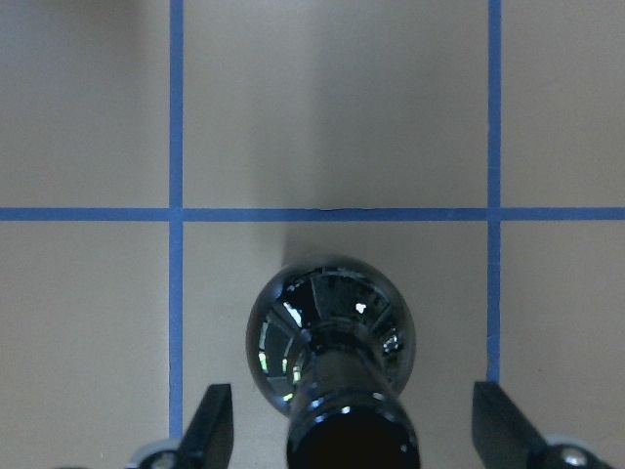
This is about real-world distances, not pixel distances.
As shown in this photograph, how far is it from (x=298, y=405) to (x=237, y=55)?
295 mm

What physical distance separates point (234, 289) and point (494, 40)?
0.273m

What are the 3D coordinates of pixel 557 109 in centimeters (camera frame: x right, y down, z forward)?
(18.3, -9.4, 34.4)

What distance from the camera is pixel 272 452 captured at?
1.122 ft

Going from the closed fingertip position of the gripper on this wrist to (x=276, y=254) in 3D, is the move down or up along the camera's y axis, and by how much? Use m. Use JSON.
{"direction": "up", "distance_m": 0.043}

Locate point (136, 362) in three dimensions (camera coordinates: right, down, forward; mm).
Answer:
(-136, 97, 339)

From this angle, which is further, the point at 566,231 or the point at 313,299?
the point at 566,231

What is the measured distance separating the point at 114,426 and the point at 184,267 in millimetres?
131

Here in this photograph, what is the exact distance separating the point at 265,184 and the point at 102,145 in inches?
4.92

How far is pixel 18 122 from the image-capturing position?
13.20 inches

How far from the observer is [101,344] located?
0.339 meters

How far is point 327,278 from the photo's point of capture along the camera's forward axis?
0.182 meters

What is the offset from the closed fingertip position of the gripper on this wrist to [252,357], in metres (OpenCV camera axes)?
(-0.040, -0.005, 0.034)

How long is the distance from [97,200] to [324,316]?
242 millimetres

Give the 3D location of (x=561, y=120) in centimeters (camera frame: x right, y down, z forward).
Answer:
(18.7, -8.6, 34.5)

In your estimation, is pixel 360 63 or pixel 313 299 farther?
pixel 360 63

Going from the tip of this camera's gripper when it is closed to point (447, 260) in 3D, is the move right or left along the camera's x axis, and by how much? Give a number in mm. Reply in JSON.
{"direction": "right", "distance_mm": 88}

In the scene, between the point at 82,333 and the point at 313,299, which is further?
the point at 82,333

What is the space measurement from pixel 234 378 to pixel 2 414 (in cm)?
17.7

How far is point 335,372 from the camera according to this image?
4.53 inches

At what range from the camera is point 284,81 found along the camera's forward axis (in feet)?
1.114

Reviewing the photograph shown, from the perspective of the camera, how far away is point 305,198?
341 mm

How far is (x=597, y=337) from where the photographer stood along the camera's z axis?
347 mm

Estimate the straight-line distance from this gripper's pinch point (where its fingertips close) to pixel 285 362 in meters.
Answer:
0.030

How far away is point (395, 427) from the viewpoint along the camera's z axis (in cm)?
9.5
